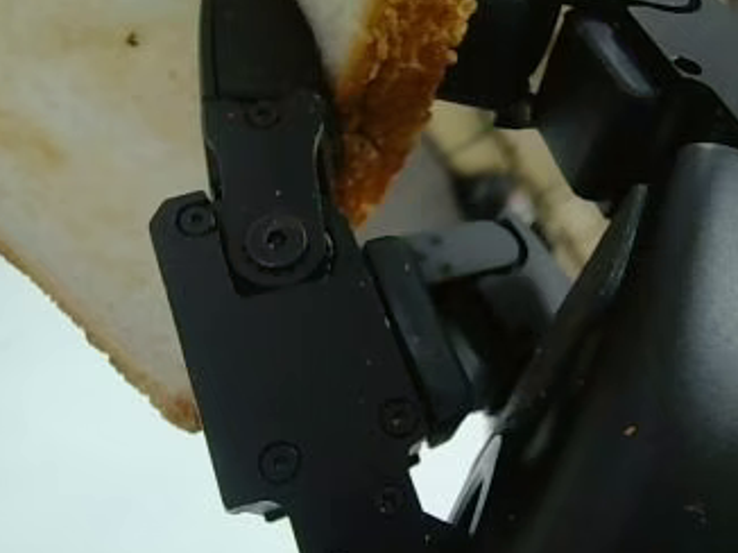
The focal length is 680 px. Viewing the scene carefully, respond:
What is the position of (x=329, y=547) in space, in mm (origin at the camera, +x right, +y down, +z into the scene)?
(-4, 27, 69)

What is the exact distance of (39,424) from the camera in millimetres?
349

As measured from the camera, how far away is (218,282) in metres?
0.080

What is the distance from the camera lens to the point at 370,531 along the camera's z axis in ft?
0.225

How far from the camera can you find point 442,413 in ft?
0.247

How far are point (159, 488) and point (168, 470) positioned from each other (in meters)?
0.014

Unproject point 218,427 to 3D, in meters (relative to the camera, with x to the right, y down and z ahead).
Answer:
(-0.016, 0.016, 0.075)

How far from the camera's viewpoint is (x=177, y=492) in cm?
39.3

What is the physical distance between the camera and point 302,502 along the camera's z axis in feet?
0.232

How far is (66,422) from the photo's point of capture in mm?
361

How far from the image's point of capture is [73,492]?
34.6 centimetres

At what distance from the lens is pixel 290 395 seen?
2.95 inches

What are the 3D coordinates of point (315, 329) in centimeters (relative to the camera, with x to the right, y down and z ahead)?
(-0.6, 0.6, 7.7)
